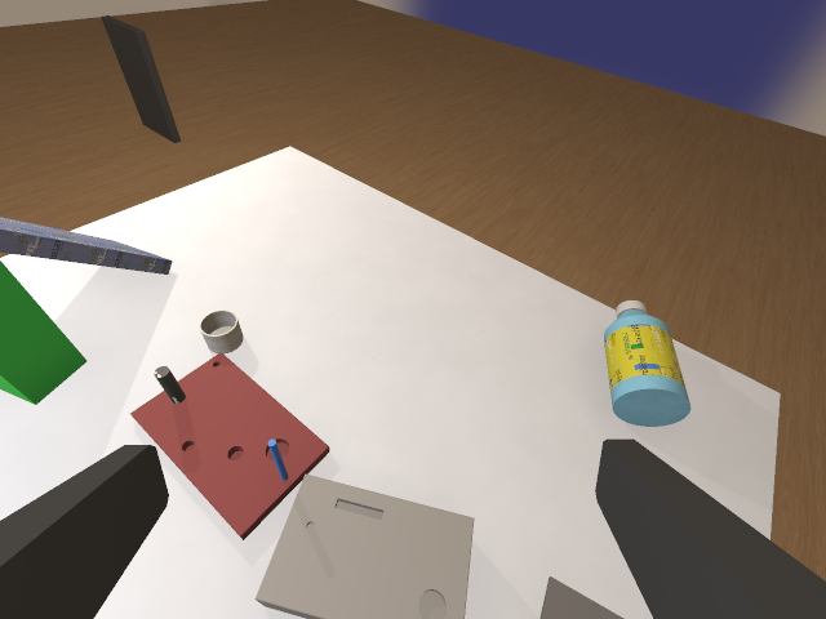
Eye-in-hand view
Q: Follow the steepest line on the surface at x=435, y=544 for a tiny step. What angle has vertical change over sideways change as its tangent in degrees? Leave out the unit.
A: 0
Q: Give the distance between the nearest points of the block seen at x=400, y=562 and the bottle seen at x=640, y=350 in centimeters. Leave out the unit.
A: 18
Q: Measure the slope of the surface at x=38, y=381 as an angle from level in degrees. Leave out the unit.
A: 90
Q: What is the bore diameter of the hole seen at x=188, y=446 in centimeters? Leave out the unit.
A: 1
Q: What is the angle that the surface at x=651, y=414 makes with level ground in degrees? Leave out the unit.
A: 90
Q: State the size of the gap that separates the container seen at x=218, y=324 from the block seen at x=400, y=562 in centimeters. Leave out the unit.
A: 16
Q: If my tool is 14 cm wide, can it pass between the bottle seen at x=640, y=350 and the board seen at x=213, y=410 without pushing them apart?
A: yep
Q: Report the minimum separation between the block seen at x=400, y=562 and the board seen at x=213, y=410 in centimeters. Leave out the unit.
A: 1
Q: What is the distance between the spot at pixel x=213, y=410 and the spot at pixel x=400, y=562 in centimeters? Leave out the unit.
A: 20
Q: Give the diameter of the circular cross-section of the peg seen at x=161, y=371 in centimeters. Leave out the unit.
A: 1
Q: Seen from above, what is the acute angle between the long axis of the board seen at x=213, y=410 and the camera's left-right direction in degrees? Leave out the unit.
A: 38
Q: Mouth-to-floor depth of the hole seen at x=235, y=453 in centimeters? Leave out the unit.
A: 1
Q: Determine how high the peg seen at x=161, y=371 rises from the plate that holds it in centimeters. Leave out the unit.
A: 4
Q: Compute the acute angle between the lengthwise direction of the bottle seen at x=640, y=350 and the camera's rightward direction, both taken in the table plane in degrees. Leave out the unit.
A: 76
